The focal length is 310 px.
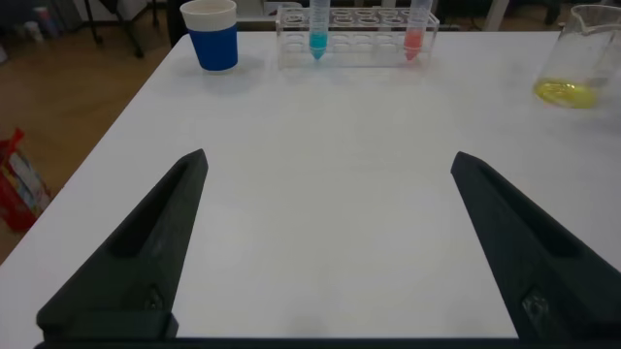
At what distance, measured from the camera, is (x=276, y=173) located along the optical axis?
0.327 m

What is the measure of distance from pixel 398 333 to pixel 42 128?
6.705 ft

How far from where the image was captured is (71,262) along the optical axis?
253 millimetres

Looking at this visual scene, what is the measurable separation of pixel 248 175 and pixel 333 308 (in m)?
0.157

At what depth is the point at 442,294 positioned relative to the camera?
9.16 inches

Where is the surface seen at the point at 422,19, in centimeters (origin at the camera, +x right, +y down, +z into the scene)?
(17.1, -22.4, 45.5)

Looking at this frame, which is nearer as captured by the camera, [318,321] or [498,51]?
[318,321]

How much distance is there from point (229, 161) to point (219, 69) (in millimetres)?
214

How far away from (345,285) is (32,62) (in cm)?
291.9

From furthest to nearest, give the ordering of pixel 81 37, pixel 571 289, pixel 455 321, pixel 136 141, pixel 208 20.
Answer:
pixel 81 37
pixel 208 20
pixel 136 141
pixel 455 321
pixel 571 289

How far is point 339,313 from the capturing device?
0.223 meters

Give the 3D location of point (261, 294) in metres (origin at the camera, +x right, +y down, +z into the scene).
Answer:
(-0.033, 0.090, 0.233)

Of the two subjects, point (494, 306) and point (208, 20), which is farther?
point (208, 20)

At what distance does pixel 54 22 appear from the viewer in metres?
2.545

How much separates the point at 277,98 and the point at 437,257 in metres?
0.289

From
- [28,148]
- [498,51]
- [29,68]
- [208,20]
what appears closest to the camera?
[208,20]

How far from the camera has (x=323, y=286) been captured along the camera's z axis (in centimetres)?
23.7

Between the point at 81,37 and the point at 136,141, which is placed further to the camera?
the point at 81,37

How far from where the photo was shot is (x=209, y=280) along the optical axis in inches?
9.48

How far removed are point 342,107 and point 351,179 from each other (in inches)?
5.43

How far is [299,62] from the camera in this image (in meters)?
0.509

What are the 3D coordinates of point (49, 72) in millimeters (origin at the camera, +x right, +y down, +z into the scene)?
(-1722, -682, 2090)

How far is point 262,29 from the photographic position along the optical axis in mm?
2004
